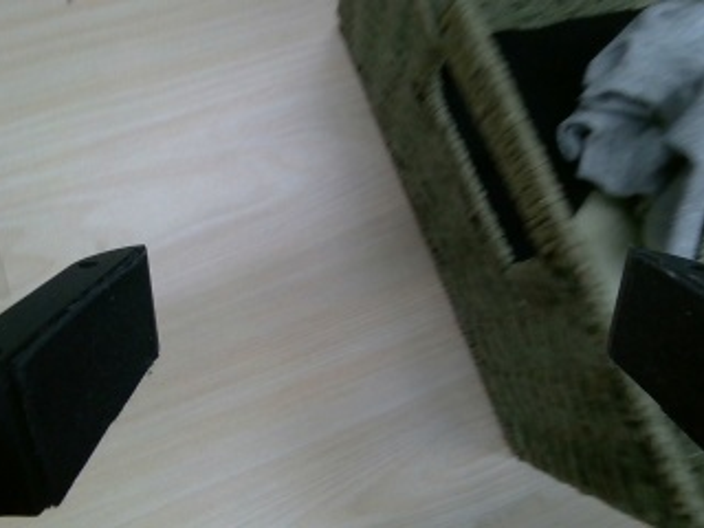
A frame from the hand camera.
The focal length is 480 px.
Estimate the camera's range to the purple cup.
not in the image
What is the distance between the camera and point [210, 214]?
24.9 cm
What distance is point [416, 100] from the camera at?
20.3 cm
